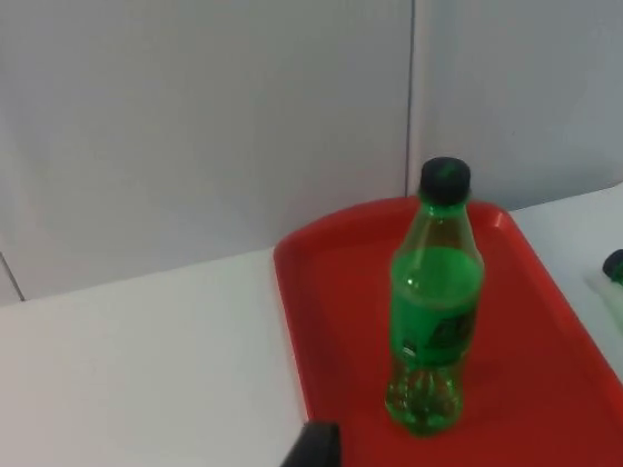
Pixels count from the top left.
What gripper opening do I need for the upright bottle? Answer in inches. 2.2in.
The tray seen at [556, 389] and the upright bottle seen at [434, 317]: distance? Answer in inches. 7.6in.
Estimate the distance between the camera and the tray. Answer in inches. 22.6in.
